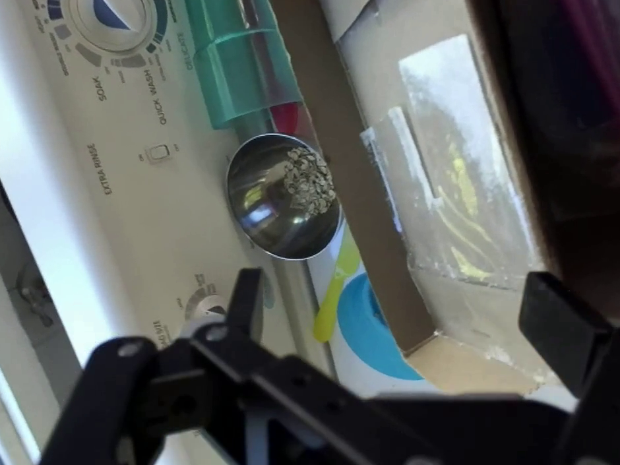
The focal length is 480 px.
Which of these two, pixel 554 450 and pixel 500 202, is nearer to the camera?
pixel 554 450

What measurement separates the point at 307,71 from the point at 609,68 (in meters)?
0.144

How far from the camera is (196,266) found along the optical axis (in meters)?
0.469

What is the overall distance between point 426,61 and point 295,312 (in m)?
0.375

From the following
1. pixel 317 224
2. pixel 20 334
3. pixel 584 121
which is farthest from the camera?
pixel 20 334

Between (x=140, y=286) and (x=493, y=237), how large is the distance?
0.330 meters

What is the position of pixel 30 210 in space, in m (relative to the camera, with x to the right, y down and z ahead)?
(-0.245, -0.020, 0.418)

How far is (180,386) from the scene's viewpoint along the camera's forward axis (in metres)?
0.111

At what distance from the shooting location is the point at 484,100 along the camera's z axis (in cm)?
19.1

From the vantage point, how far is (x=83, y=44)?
1.286 ft

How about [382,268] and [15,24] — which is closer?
[382,268]

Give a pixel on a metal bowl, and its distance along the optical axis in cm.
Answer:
(279, 199), 46.6 cm

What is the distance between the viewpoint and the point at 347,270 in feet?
1.651

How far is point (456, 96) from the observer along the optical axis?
0.205 metres

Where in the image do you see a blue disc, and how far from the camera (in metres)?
(367,334), 0.481 metres

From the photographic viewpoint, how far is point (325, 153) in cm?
28.0

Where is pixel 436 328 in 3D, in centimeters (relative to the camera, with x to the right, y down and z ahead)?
(7.9, 6.0, 30.5)

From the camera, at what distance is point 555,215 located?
39.0 cm

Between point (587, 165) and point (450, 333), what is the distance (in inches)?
5.94

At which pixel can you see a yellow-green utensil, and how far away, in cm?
[334, 285], 51.1 cm
